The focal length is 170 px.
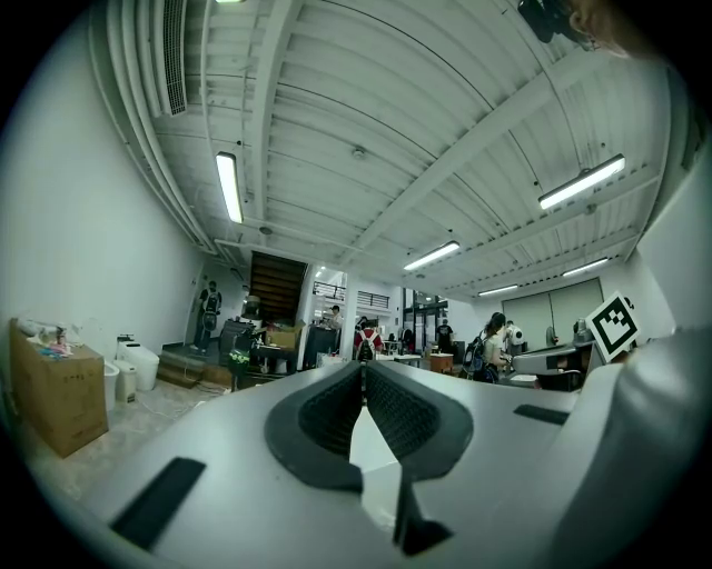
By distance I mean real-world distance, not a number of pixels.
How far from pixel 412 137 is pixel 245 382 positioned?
3.890 meters

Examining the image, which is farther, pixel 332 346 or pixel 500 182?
pixel 332 346

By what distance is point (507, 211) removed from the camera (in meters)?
1.763

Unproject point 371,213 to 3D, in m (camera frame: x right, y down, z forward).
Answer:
(0.168, -0.982, 2.290)

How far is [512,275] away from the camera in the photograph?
3.503m

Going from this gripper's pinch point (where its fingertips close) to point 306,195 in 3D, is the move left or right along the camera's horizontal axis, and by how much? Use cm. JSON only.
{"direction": "left", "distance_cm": 69.4}

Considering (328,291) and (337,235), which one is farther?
(328,291)

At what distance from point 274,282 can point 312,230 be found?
1856 mm

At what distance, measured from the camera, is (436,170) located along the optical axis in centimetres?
138.8

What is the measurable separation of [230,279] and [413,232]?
4418 millimetres

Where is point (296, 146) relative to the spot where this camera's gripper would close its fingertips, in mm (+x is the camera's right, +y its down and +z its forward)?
(-625, -1405, 1226)

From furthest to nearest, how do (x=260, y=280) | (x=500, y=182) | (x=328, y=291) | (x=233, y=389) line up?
(x=328, y=291)
(x=260, y=280)
(x=233, y=389)
(x=500, y=182)

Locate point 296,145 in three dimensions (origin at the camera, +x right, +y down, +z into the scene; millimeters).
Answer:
(-613, -1354, 1323)

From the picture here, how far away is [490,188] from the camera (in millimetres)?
1515

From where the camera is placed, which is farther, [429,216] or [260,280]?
[260,280]

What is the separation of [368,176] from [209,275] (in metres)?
4.215

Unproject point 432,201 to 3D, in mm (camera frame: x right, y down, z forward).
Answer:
(916, -1022, 1903)

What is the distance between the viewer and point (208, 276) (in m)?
3.294

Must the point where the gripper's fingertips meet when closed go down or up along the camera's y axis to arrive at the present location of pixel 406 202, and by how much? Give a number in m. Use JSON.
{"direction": "up", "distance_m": 0.981}

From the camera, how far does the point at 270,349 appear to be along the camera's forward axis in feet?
7.519

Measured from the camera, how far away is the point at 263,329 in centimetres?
279.0

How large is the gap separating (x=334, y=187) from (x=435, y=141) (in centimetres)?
121.0

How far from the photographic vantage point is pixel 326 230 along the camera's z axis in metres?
2.776

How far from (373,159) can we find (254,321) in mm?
3787

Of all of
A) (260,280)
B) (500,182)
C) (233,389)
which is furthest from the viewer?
(260,280)

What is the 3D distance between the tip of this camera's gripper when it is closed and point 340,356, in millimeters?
3388

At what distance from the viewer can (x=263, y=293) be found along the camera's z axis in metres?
3.937
